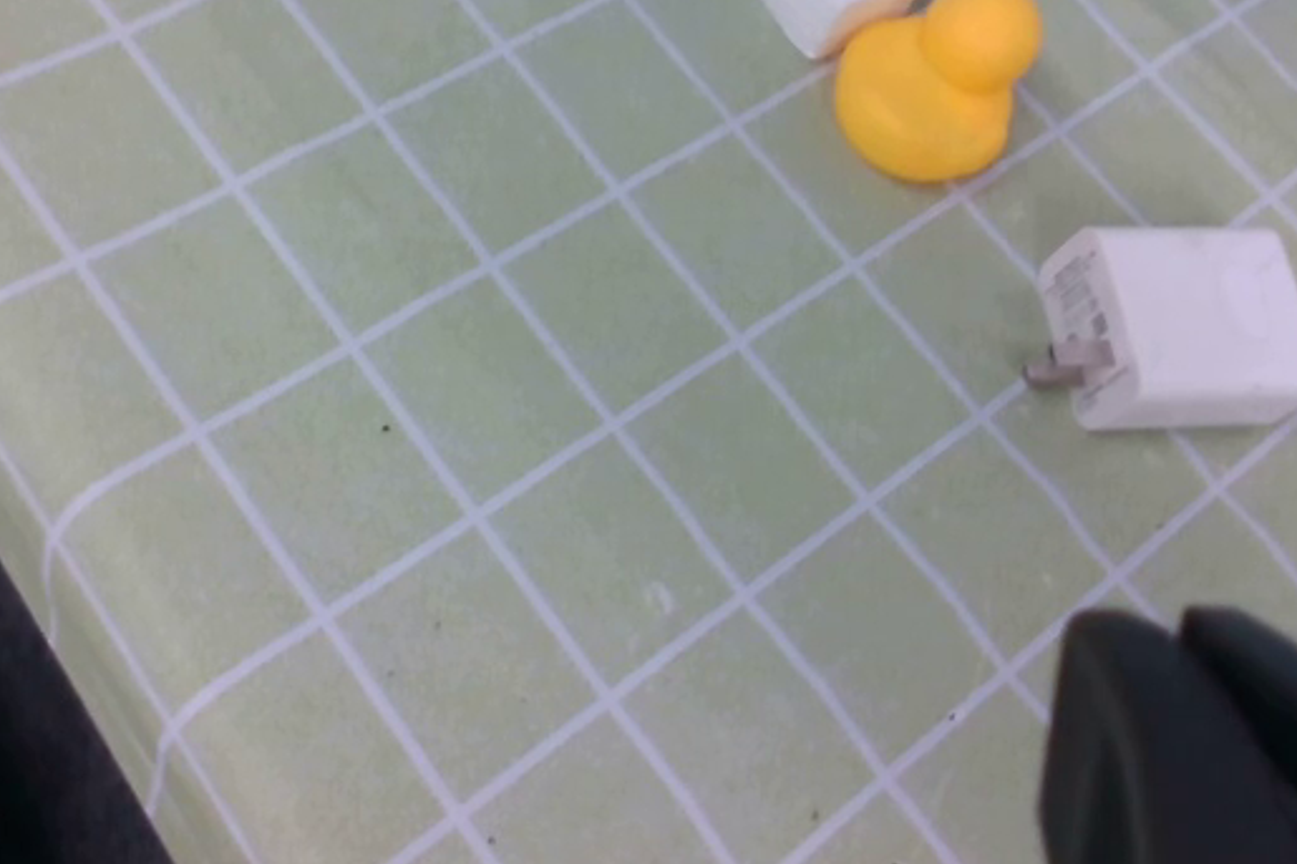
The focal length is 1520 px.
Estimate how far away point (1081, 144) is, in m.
0.433
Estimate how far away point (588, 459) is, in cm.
35.5
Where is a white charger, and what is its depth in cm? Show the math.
Location: (1182, 328)
Edge pixels: (1176, 230), (1176, 426)
Span in the image = 426 - 230 = 196 px
Real span ~ 5.0 cm
Distance = focal length * real span / span in the image = 1520 * 5.0 / 196 = 38.8 cm
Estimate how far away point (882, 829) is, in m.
0.333
